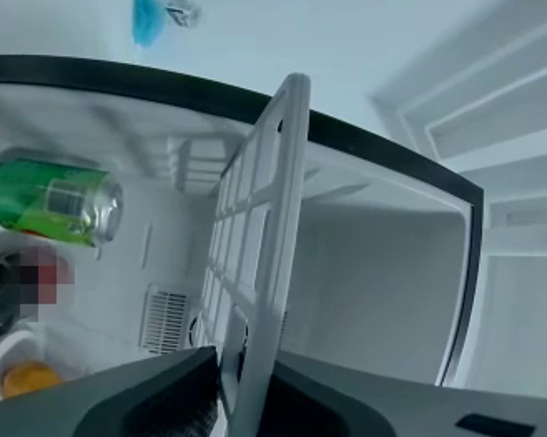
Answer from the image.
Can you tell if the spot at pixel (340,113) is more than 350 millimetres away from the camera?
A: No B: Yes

B

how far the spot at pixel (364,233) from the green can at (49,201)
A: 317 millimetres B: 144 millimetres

A

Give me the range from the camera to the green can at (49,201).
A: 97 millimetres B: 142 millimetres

B

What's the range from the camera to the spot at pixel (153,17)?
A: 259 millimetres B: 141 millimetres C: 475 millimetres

C

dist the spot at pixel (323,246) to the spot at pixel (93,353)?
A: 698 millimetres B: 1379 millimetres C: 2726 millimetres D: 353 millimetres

D

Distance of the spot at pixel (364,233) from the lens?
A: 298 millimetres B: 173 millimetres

A

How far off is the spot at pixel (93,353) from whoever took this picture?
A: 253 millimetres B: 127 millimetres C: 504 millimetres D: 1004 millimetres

A

